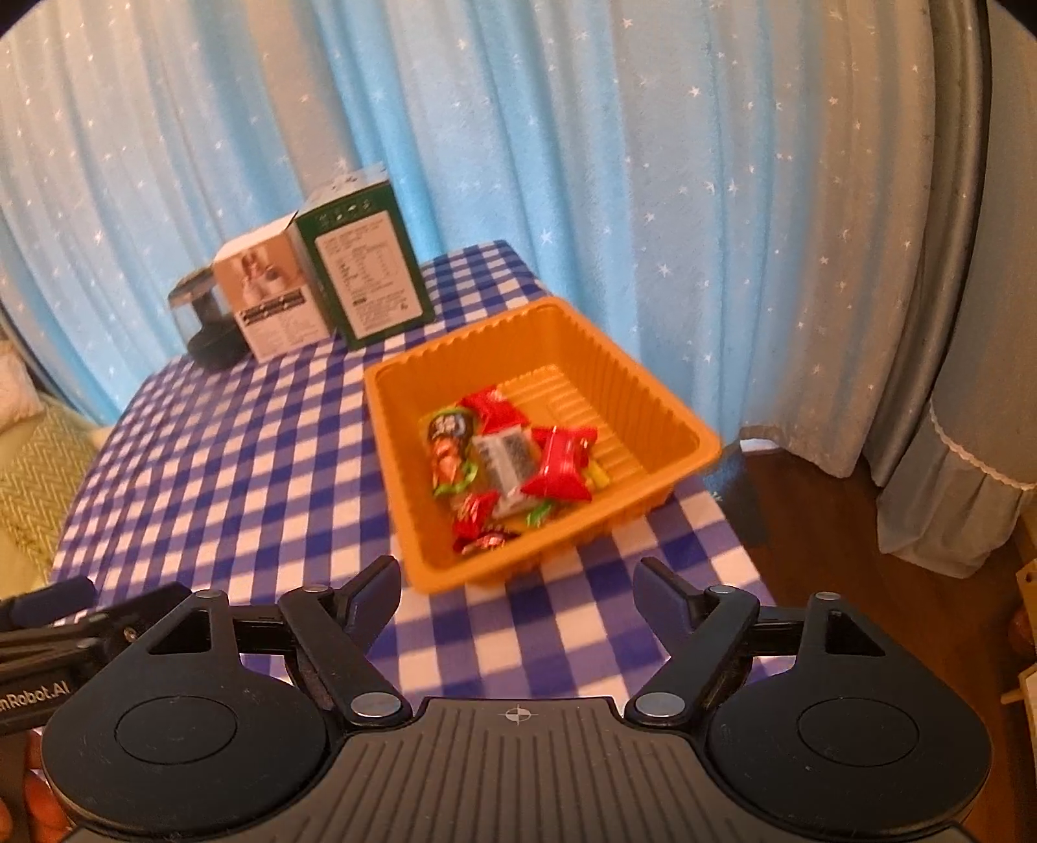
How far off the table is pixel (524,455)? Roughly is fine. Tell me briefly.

Measured up from the table, pixel (524,455) is at 2 cm.

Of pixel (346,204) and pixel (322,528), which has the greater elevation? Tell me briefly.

Of pixel (346,204) and pixel (322,528), pixel (346,204) is higher.

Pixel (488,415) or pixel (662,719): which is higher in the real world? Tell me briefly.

The one that's higher is pixel (662,719).

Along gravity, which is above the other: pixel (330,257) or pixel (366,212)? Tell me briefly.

The one that's higher is pixel (366,212).

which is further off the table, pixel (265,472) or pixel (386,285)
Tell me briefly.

Of pixel (265,472) and pixel (386,285), pixel (386,285) is higher.

